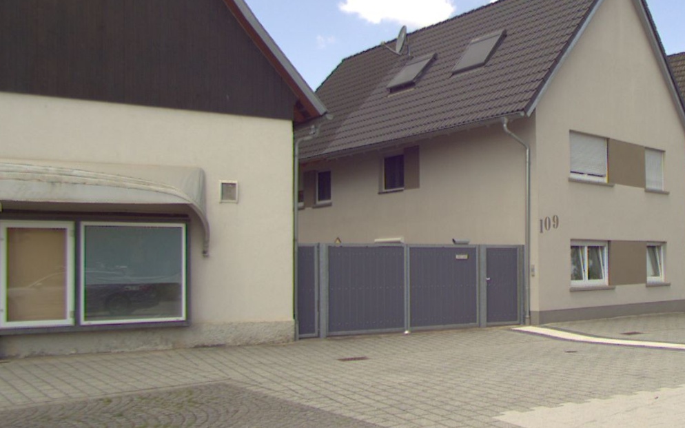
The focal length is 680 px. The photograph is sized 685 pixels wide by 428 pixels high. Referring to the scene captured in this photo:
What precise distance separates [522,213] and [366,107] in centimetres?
743

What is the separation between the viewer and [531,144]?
1523 centimetres

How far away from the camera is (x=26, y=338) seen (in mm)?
11229

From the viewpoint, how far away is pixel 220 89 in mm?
12554

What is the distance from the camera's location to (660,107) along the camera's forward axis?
18265 mm

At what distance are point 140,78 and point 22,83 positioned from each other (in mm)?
1692

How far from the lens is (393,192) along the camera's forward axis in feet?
62.9

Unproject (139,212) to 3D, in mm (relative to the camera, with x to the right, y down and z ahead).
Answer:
(-3294, -1, 11941)

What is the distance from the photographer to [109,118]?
11.9m

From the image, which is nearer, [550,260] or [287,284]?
[287,284]

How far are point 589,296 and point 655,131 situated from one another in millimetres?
5428

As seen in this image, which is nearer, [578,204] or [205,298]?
[205,298]

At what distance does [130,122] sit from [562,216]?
935 cm

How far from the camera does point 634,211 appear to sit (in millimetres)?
17187

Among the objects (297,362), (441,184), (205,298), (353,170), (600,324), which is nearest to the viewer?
(297,362)

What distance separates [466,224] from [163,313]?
26.0 feet

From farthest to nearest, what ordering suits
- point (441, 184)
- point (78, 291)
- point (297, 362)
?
point (441, 184)
point (78, 291)
point (297, 362)

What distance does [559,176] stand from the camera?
15.4 metres

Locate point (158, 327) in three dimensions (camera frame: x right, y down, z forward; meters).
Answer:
(-3.00, 1.82, 11.88)

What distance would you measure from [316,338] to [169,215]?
3.36 meters

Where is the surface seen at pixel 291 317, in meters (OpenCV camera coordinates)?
(-0.89, 1.83, 12.75)

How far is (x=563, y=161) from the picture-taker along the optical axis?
51.1ft

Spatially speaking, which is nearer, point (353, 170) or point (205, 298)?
point (205, 298)
